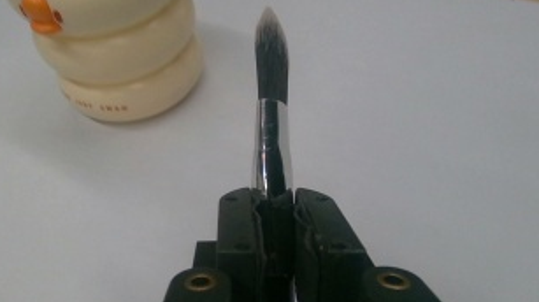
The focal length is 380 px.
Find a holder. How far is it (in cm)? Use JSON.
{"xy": [109, 57], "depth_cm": 21.8}
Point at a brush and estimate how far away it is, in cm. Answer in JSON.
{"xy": [273, 118], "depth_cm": 8.9}
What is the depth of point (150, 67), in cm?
23.3
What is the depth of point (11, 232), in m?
0.222
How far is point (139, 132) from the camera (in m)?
0.260
